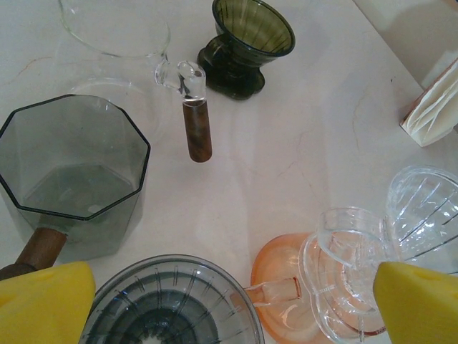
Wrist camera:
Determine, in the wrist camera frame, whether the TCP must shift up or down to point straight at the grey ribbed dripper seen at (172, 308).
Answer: down
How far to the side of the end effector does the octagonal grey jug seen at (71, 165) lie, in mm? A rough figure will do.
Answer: left: 144
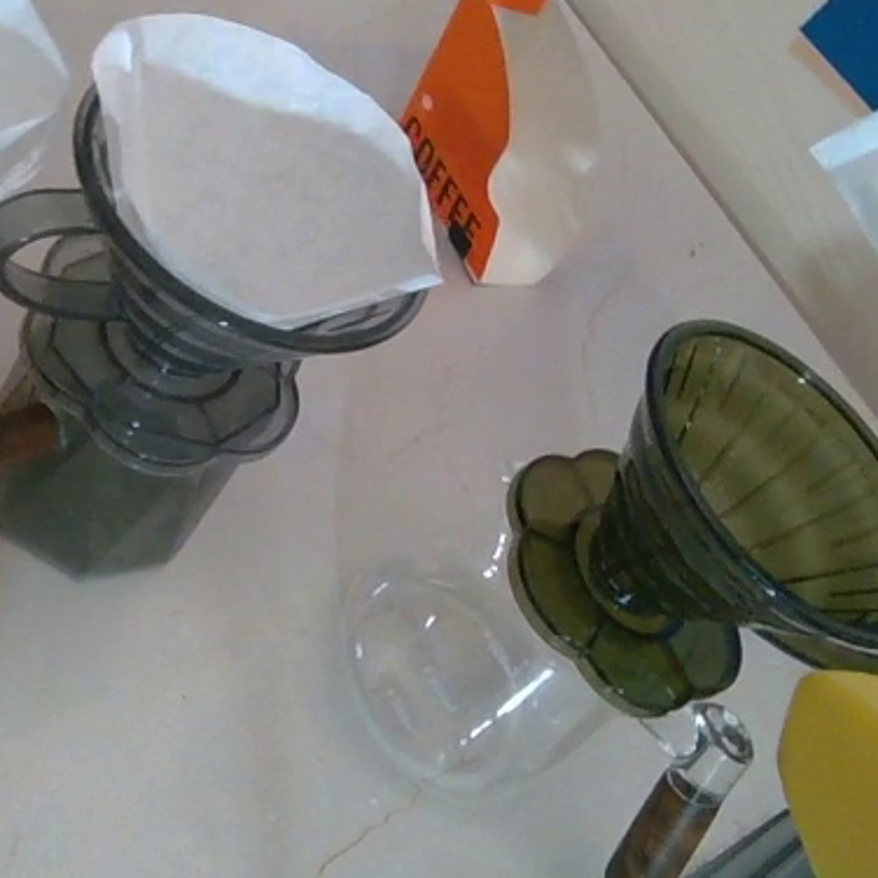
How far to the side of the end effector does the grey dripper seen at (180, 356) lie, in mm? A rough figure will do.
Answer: left: 39
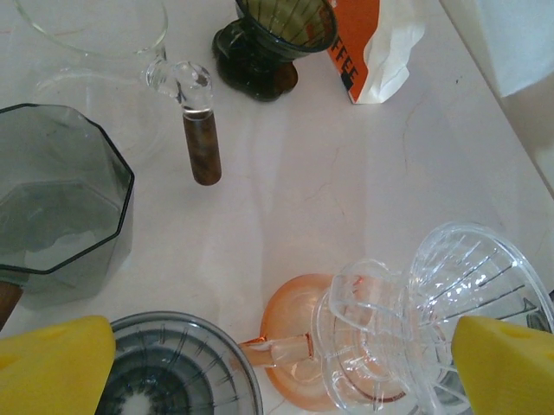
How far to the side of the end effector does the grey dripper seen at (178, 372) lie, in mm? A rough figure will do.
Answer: left: 60
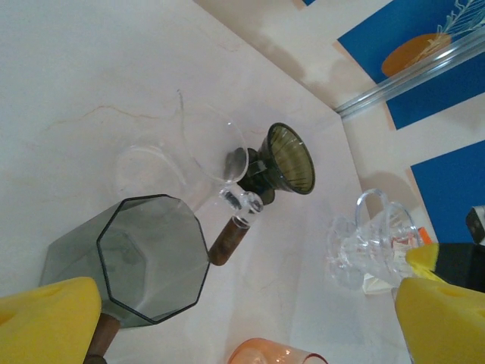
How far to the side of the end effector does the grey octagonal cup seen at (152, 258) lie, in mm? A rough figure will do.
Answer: left: 90
